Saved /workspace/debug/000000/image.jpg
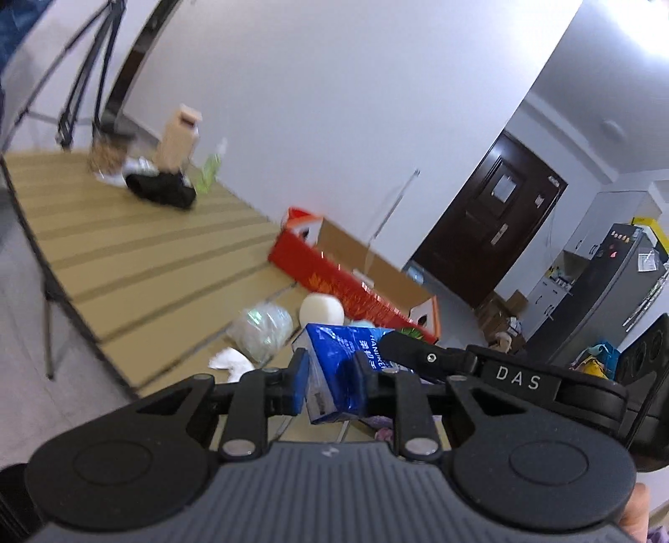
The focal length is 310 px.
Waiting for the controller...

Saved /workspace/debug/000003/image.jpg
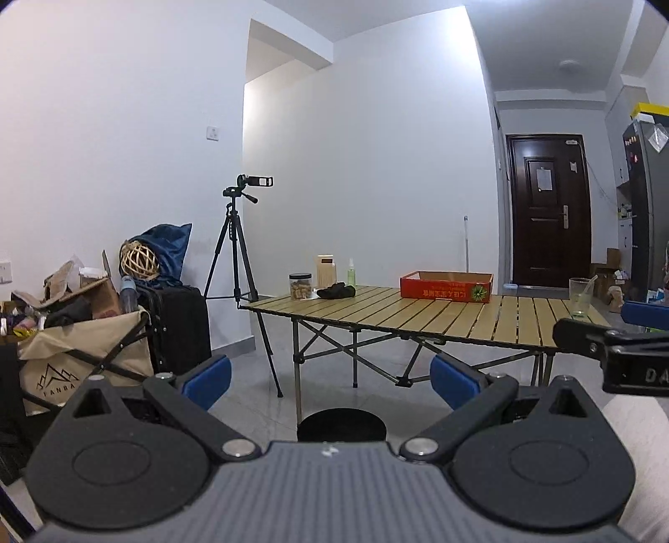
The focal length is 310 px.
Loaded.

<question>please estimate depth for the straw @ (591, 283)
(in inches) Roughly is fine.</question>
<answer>approx. 26 in</answer>
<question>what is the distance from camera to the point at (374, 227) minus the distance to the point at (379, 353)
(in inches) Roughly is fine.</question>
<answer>approx. 27 in</answer>
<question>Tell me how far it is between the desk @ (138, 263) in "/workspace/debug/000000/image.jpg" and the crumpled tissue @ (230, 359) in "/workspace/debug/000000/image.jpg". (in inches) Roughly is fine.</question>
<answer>approx. 7 in</answer>
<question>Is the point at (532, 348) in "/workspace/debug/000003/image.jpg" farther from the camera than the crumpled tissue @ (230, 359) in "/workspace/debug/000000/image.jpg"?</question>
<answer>yes</answer>
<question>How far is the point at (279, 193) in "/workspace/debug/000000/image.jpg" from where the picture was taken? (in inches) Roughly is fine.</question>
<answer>approx. 74 in</answer>
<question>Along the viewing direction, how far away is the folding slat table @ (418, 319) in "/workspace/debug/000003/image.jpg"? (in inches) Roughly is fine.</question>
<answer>approx. 33 in</answer>
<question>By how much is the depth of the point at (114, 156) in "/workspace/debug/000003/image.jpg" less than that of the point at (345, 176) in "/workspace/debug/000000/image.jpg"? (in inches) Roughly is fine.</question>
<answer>22 in</answer>
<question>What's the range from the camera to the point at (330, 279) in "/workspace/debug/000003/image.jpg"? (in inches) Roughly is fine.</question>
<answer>approx. 53 in</answer>
